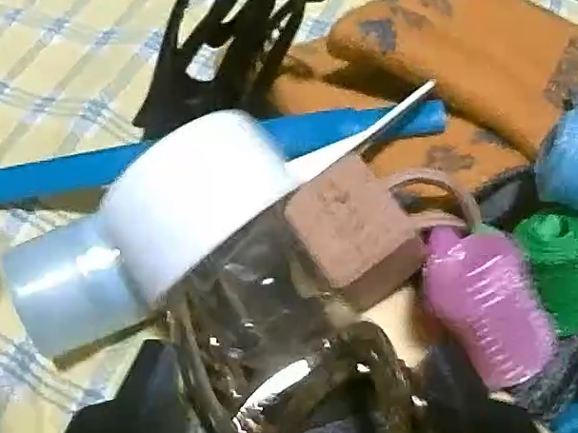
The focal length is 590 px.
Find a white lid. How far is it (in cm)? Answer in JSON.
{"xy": [216, 172], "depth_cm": 11.6}
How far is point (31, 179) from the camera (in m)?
0.175
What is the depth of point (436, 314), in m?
0.118
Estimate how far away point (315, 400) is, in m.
0.106
